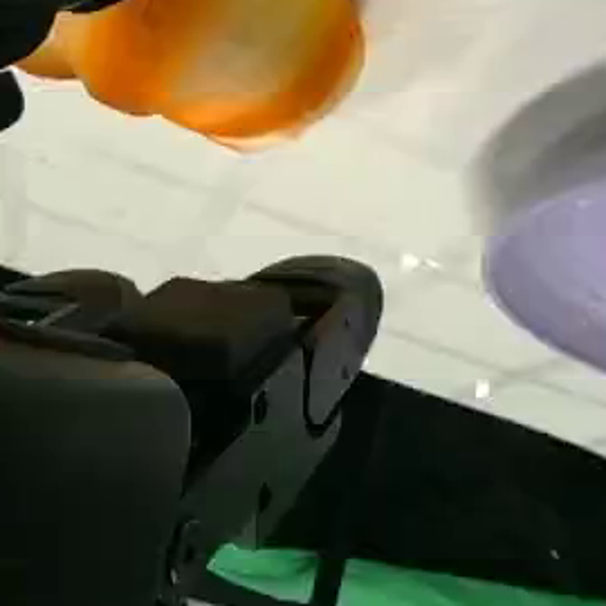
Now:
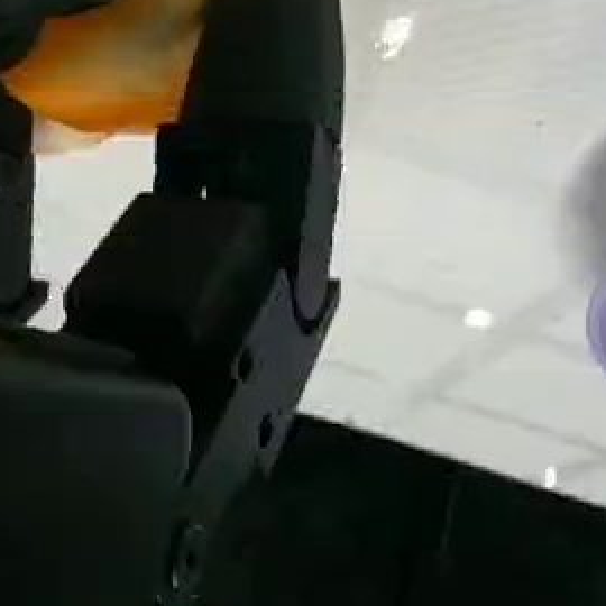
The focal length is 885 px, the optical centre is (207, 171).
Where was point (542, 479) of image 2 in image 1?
[465, 394]
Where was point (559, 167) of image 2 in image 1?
[468, 145]
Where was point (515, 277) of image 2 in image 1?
[433, 227]
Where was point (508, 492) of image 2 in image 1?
[430, 409]
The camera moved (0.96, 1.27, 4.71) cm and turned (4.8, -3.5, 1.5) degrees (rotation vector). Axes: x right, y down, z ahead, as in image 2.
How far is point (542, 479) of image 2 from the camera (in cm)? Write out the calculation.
Match in image 1: (465, 394)
Lens distortion: small
Corrected for the turn = (465, 394) rotated by (-4.8, 3.5, -1.5) degrees = (539, 472)
Shift in y = 472 - 479 = -7 px, too small to triangulate
Estimated depth ~ 44.9 cm
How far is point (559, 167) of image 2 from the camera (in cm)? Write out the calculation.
Match in image 1: (468, 145)
Lens distortion: small
Corrected for the turn = (468, 145) rotated by (-4.8, 3.5, -1.5) degrees = (528, 212)
Shift in y = 212 - 167 = 45 px
Pixels from centre = 212 - 171 = 41 px
Depth = (focal length * move down - pixels from centre * move ahead) / shift = (885 * 1.27 - 41 * 4.71) / 45 = (1123.95 - 193.11) / 45 = 930.84 / 45 = 20.7 cm
